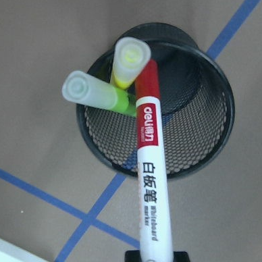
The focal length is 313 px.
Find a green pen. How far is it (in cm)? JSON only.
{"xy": [95, 92], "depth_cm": 15.7}
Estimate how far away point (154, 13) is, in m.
0.249
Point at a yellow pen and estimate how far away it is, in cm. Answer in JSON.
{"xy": [126, 63], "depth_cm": 15.5}
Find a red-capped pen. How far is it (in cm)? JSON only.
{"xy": [148, 198], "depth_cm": 14.9}
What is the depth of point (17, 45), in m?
0.266
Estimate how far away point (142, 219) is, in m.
0.147
